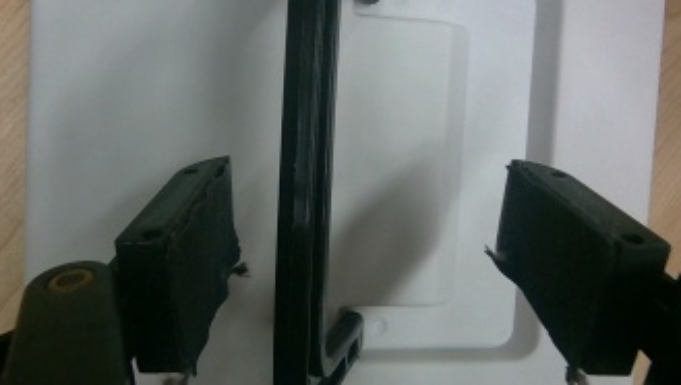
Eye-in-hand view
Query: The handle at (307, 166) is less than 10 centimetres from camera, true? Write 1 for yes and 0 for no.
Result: 1
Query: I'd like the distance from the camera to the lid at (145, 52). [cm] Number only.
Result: 10.7
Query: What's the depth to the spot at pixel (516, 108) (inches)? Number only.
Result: 5.4
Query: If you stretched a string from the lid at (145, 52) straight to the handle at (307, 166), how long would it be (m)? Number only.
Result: 0.060
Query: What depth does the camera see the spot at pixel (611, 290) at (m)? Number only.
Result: 0.071
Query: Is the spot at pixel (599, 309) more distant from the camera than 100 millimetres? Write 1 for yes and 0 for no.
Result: 0
